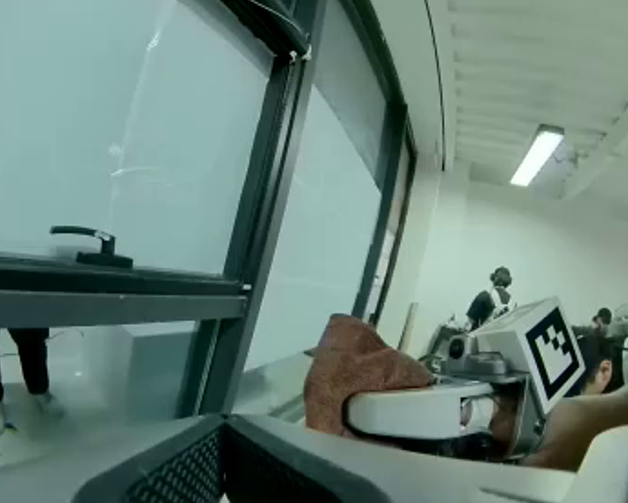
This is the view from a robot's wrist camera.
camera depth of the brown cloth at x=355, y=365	201 millimetres
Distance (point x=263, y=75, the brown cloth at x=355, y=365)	893 millimetres
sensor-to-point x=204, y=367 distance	830 millimetres
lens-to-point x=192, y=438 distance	72 millimetres
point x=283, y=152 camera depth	823 millimetres
